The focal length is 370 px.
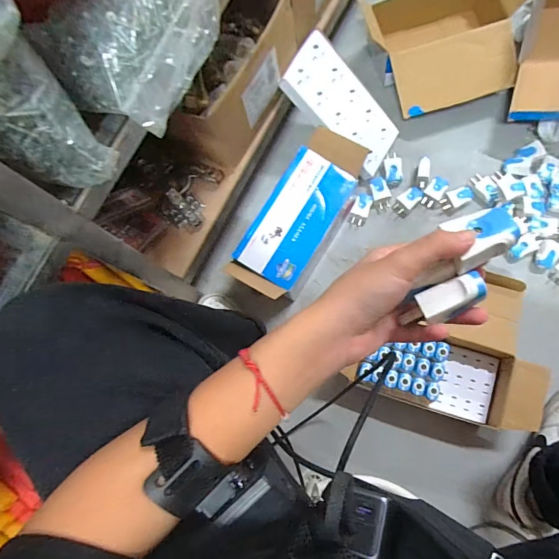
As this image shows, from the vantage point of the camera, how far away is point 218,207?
60.0cm

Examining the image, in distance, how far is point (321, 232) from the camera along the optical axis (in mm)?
610

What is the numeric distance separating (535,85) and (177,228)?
61.8 cm

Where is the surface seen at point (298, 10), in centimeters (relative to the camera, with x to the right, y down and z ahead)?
(3.1, -37.4, 56.5)

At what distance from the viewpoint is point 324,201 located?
0.617m

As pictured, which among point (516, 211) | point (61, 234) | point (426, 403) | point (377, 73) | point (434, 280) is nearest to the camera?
point (434, 280)

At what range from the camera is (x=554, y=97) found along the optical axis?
58.5cm

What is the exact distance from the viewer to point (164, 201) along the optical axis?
1.954ft

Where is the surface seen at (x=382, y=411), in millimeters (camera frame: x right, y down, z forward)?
(167, 212, 568)

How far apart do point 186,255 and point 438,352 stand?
407mm

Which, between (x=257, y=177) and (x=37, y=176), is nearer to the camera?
(x=37, y=176)

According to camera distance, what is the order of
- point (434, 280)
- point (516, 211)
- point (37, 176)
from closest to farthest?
point (434, 280) < point (37, 176) < point (516, 211)

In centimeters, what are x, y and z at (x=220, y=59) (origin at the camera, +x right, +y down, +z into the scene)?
(-7.2, -28.3, 52.9)

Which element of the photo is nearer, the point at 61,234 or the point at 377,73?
the point at 61,234

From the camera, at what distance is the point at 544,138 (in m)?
0.631

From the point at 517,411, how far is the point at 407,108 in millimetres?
529

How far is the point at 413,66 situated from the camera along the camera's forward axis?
65.4 cm

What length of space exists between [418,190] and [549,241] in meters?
0.231

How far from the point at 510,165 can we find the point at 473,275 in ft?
1.737

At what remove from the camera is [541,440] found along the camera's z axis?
0.481 metres

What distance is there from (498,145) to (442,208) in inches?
6.16

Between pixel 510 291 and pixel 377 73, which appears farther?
pixel 377 73

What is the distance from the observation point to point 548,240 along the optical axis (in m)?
0.586
